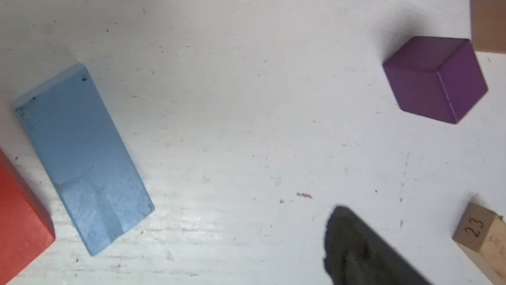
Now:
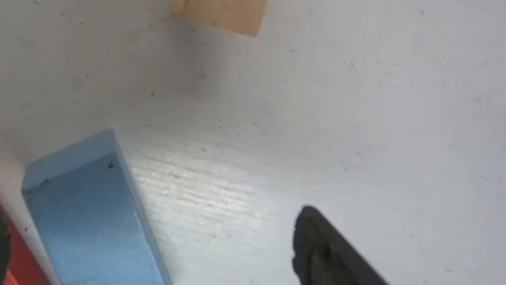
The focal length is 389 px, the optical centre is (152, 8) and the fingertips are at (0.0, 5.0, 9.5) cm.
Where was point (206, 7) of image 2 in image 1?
out of view
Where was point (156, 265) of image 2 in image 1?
[129, 157]
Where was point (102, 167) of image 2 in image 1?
[78, 80]
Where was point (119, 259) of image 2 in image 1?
[99, 158]
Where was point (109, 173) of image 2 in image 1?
[84, 86]
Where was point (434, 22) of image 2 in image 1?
out of view
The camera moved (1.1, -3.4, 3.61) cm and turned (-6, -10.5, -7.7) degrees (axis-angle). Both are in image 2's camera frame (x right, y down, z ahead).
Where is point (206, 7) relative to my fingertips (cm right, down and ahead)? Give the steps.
Match in image 1: out of view, so can't triangulate
Depth by eye ≈ 10.8 cm
Right of the camera = (x - centre x) × depth / focal length = (206 - 152) × 10.8 / 389 = 1.5 cm
Down from the camera = (y - centre y) × depth / focal length = (7 - 8) × 10.8 / 389 = 0.0 cm
From the fingertips = (right, down, depth) - fingertips = (1.5, 0.0, 10.8) - (0.0, 5.0, 9.5) = (1.5, -5.0, 1.3) cm
Is that point where the fingertips would close? no
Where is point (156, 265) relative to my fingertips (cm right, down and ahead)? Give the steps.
Match in image 1: (129, 157)
Lens distortion: small
With the camera's turn undone = (129, 157) rotated by (6, 10.5, 7.7) degrees = (183, 113)
Shift in y = 113 - 265 = -152 px
Pixels from centre = 113 - 8 = 105 px
Depth = (focal length × move down - pixels from centre × move ahead) / shift = (389 × (-3.4) - 105 × 3.61) / (-152) = (-1322.6 - 379.05) / (-152) = -1701.65 / (-152) = 11.2 cm
Right of the camera ≈ 0.1 cm
Down from the camera ≈ 6.9 cm
From the fingertips = (right, down, depth) - fingertips = (0.1, 6.9, 11.2) - (0.0, 5.0, 9.5) = (0.1, 1.9, 1.7) cm
Is that point where the fingertips would close? no
